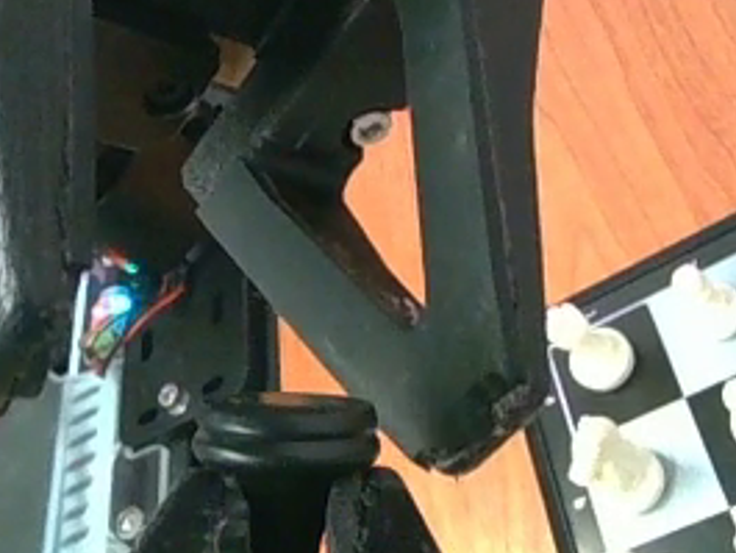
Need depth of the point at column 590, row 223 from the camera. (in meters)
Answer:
0.361 meters
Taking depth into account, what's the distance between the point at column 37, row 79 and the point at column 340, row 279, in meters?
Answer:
0.060 meters
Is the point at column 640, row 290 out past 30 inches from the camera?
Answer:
no
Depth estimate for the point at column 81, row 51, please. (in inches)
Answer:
3.2 inches
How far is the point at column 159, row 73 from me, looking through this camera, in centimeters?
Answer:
15.3 centimeters
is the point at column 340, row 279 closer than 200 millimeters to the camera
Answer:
yes
